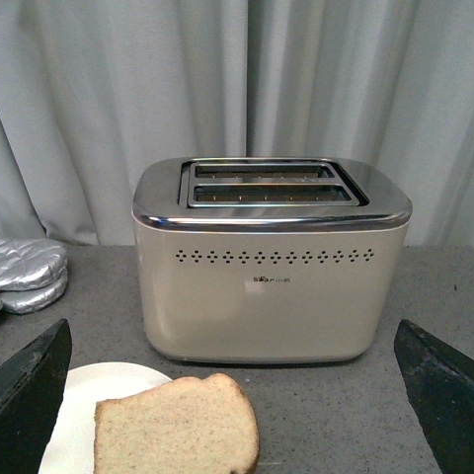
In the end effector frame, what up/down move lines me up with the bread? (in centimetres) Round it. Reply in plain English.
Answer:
I'd say 23 cm down.
